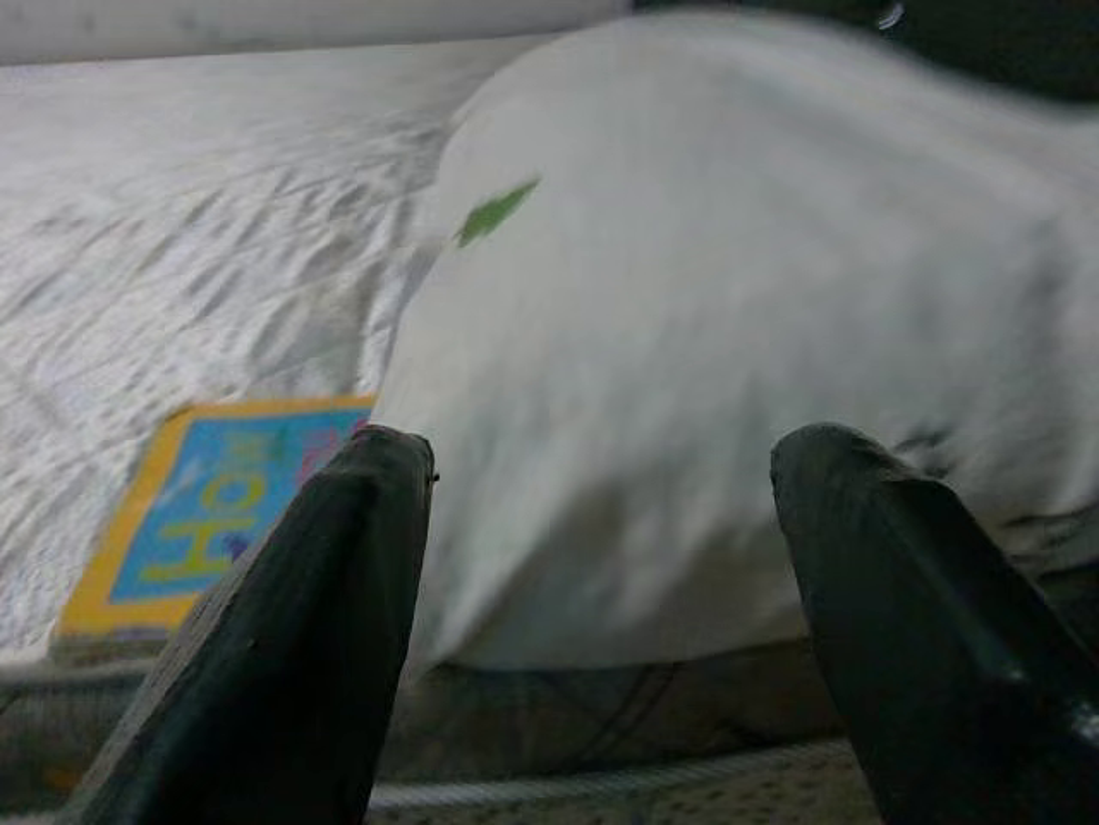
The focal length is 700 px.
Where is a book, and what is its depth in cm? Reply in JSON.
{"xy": [213, 507], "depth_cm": 36.5}
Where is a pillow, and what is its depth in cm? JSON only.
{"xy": [737, 327], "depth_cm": 22.5}
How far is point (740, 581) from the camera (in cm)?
23.4
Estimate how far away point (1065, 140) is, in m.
0.230
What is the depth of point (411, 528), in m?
0.090
